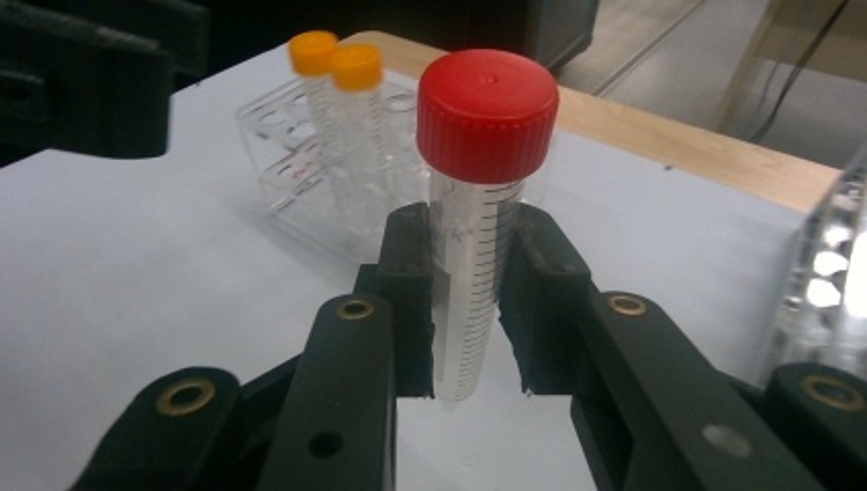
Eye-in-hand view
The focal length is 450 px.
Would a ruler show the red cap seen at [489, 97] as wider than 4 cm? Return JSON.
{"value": false}
